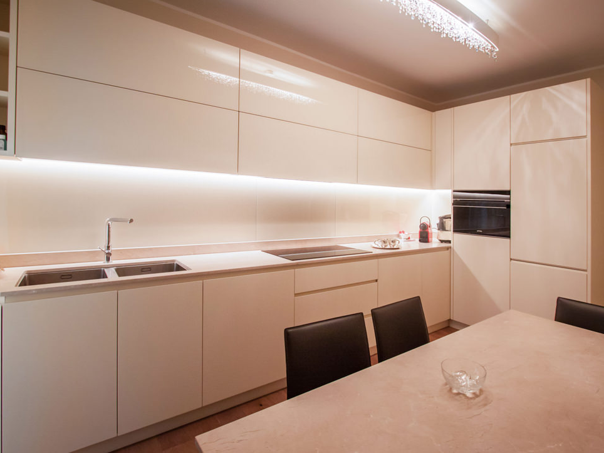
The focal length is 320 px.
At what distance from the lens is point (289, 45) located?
9.66 ft

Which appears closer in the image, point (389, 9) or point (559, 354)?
point (559, 354)

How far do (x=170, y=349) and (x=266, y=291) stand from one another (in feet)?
2.22

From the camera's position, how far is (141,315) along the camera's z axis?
1.74 meters

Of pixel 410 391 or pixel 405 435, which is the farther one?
pixel 410 391

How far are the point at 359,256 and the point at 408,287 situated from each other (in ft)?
2.58

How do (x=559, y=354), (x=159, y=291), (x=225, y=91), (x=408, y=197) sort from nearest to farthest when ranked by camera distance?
(x=559, y=354) → (x=159, y=291) → (x=225, y=91) → (x=408, y=197)

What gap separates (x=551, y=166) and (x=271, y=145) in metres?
2.52

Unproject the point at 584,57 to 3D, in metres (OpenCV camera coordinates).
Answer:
(2.72, -1.62, 3.04)

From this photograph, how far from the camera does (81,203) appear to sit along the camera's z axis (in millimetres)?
2086

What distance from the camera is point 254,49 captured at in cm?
281

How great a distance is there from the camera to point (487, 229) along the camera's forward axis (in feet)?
10.7

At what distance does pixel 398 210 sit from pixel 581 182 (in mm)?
1715

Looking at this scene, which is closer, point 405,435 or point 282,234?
point 405,435

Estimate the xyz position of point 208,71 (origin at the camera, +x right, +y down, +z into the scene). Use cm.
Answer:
(-66, -109, 222)

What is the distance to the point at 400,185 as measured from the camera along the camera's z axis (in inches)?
139

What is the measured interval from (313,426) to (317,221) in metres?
2.45

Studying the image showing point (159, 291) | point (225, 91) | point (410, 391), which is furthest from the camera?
point (225, 91)

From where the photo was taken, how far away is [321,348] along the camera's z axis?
1.27 metres

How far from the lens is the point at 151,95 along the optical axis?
6.67 ft

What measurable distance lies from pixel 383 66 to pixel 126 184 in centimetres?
275

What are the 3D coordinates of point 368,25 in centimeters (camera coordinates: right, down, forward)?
(54, -164, 258)

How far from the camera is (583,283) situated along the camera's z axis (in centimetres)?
271
